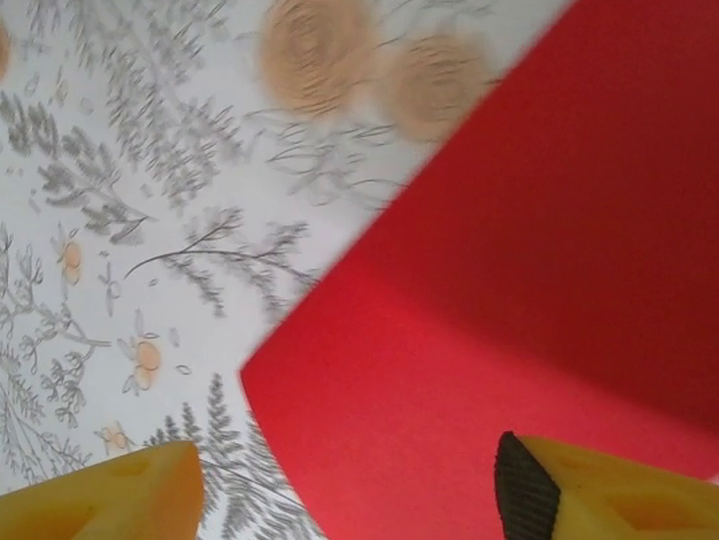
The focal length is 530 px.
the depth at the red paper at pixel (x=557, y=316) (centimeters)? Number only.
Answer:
12.3
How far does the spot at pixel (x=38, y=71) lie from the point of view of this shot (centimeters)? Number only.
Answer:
21.4
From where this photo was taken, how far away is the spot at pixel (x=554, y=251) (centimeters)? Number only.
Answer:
12.3
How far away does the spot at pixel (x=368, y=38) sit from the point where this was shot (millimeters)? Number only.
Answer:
142
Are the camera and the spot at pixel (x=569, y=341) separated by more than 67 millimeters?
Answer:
yes
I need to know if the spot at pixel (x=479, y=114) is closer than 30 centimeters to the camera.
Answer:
yes
